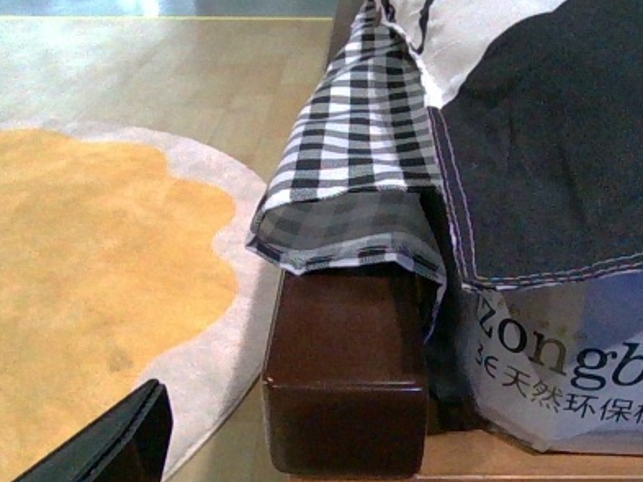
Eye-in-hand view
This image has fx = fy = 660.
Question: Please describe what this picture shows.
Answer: The picture shows black-and-white checked fabric and a dark cloth beside a printed bag, a glossy dark brown block-shaped part below the fabric, and a yellow and pale rug on the floor to the left.

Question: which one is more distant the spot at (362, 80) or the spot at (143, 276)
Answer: The spot at (143, 276)

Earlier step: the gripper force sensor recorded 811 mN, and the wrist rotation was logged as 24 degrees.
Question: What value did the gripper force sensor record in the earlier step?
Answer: 811 mN.

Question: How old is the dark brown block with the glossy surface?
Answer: The age of the block cannot be determined from the photo.

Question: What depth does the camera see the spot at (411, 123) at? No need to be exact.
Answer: 31 cm

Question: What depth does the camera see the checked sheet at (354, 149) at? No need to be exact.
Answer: 29 cm

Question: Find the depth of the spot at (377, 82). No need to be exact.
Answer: 37 cm

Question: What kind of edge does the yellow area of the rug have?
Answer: A wavy, scalloped edge.

